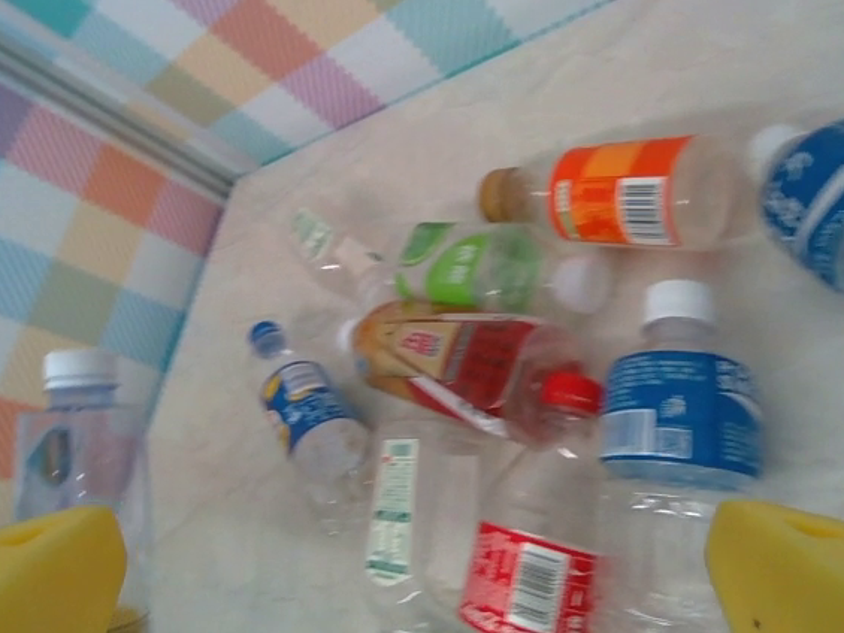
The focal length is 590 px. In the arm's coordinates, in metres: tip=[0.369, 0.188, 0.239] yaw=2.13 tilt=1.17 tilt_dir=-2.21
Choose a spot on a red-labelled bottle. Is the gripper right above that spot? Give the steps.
Red-labelled bottle: at (523, 580)
Spot straight below the gripper: (778, 625)
Error right in the picture ≈ -0.081 m
Error up in the picture ≈ 0.020 m
Picture right, in the arm's axes = (cos(yaw), sin(yaw)) = (cos(2.13), sin(2.13)) = (-0.531, 0.848)
Picture up, in the arm's axes = (-sin(yaw), cos(yaw)) = (-0.848, -0.531)
Move = error right · picture right + error up · picture up = -0.081 · (-0.531, 0.848) + 0.020 · (-0.848, -0.531) = (0.026, -0.079) m
New position = tip + move = (0.369, 0.188) + (0.026, -0.079) = (0.395, 0.109) m
Distance to move = √(0.026² + (-0.079)²) = 0.083 m
Lined up (within 0.02 m)? 0.083 ≥ 0.02, so no
